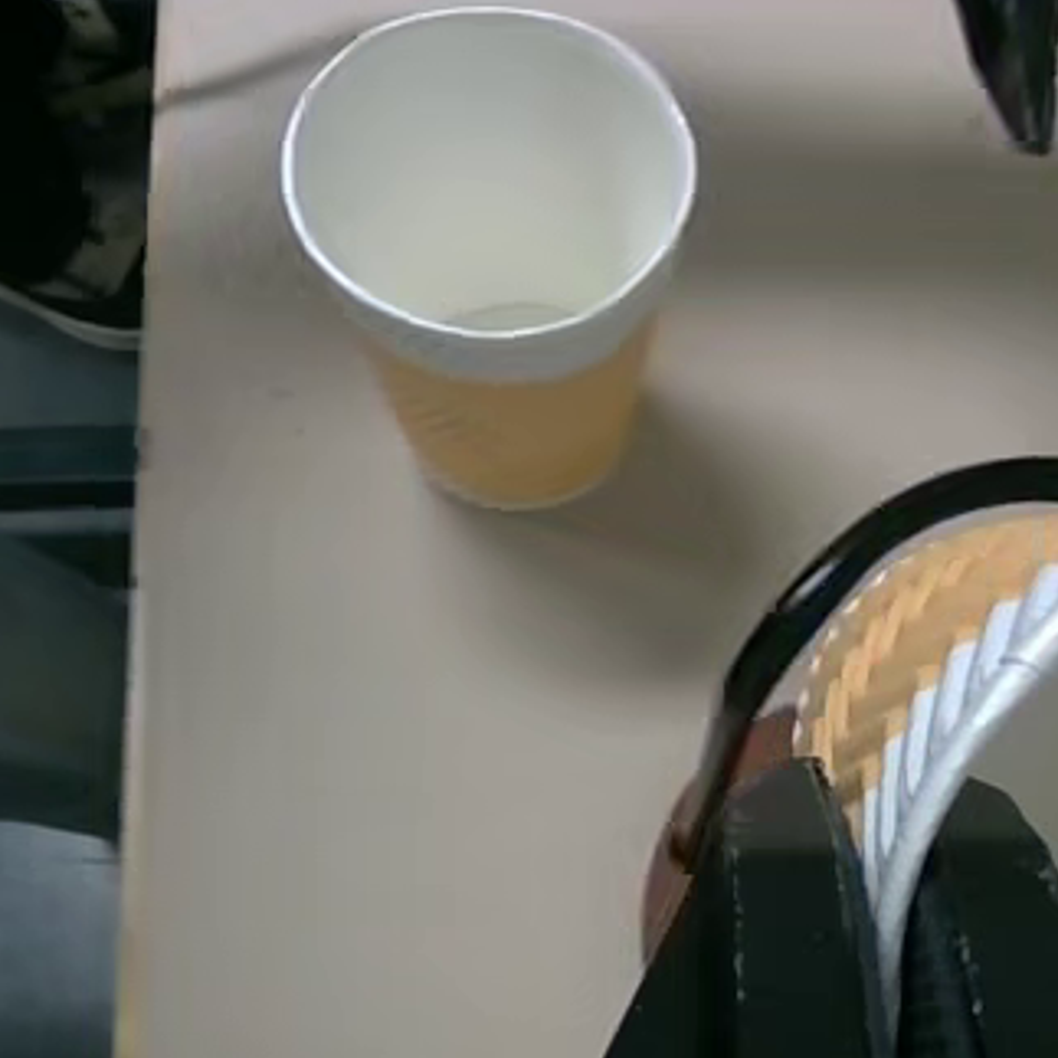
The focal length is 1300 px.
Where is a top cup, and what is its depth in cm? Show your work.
Location: (486, 165)
Edge pixels: (412, 445), (531, 12)
Size in the image = √((531 − 412)² + (445 − 12)²) = 449 px
Physical size ≈ 8.7 cm
Distance from the camera = focal length × physical size / size in the image = 1300 × 8.7 / 449 = 25.2 cm
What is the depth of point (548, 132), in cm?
25.8
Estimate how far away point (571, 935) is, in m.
0.27
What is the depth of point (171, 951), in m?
0.27
